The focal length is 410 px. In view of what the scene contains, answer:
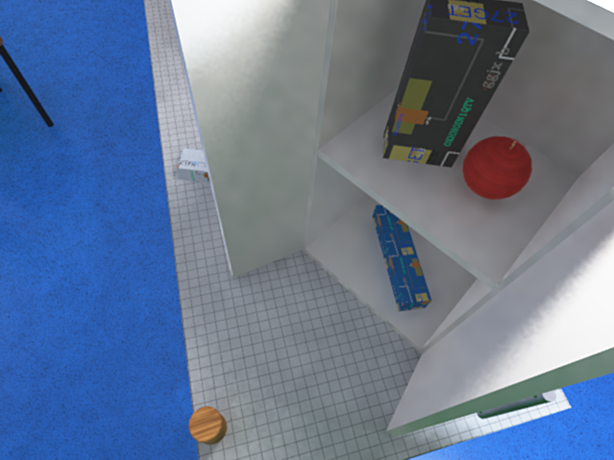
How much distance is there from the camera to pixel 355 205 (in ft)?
2.541

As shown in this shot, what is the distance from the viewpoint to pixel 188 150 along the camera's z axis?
2.575 ft

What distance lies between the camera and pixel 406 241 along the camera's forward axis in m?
0.700

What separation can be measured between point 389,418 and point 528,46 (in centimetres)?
51.4

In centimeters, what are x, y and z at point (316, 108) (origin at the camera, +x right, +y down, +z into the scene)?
(1.0, -13.1, 44.4)

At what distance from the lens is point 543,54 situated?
445mm

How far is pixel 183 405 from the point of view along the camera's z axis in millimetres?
1398

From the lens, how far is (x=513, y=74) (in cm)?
48.1

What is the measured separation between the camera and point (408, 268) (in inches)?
26.57

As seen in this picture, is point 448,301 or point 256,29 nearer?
point 256,29

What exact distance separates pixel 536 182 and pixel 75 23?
2.718 m

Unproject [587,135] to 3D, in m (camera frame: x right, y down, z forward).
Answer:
(0.316, -0.106, 0.465)

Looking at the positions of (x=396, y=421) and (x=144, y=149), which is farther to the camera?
(x=144, y=149)

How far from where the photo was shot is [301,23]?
1.144ft

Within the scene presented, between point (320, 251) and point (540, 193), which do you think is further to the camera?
point (320, 251)

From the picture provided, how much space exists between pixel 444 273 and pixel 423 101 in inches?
15.01

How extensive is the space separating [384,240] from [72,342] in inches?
51.18
